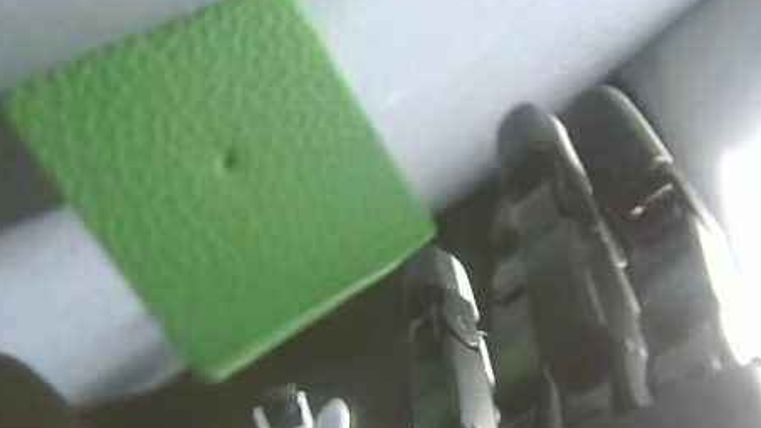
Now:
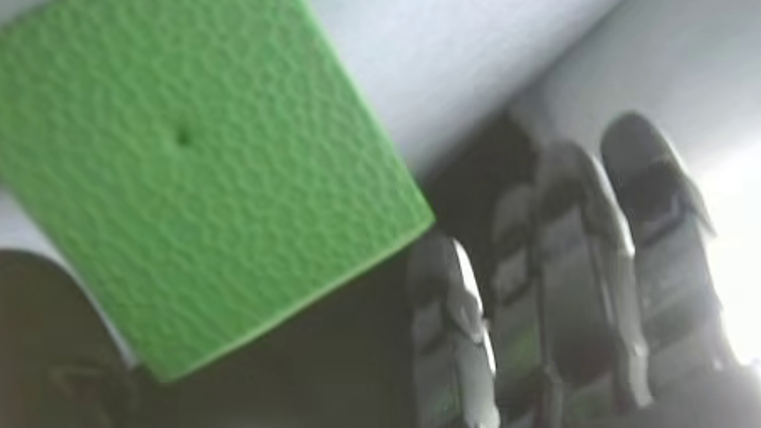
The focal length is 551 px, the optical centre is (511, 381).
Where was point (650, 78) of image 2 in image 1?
[751, 39]
